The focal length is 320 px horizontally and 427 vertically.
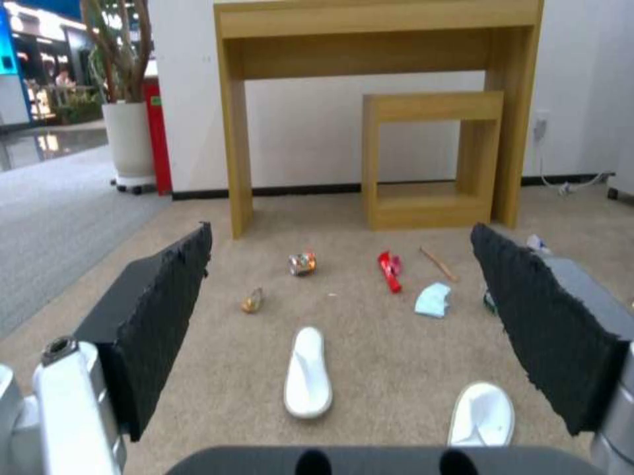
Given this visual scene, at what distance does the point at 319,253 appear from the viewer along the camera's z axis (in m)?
1.36

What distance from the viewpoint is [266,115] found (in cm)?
201.6

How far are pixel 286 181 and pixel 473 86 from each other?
1284 mm

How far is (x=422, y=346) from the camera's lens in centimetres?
86.0

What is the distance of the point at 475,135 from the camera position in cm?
161.7

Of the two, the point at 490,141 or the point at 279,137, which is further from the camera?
the point at 279,137

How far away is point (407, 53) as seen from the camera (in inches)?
65.05

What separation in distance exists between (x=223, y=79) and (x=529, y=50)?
130.9 centimetres

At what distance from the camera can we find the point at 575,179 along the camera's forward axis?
2.10 meters

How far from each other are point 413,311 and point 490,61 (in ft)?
4.02

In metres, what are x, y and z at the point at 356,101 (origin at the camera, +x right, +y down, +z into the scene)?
(0.249, -0.639, 2.005)

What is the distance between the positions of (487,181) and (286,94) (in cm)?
122.2

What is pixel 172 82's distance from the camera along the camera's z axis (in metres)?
1.95

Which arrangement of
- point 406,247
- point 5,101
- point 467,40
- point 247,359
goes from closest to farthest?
point 247,359 → point 406,247 → point 467,40 → point 5,101

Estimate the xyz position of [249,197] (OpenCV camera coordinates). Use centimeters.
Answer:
(-39.2, -16.2, 179.8)

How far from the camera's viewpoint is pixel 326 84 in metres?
1.98

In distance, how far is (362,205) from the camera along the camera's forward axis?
6.134ft

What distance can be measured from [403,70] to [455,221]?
2.209 ft

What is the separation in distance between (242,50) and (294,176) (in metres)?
0.67

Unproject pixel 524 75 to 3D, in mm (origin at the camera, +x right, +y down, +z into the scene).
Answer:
(904, -524, 1362)

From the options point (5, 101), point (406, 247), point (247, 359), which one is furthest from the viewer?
point (5, 101)

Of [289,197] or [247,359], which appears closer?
[247,359]

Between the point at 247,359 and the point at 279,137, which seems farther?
the point at 279,137
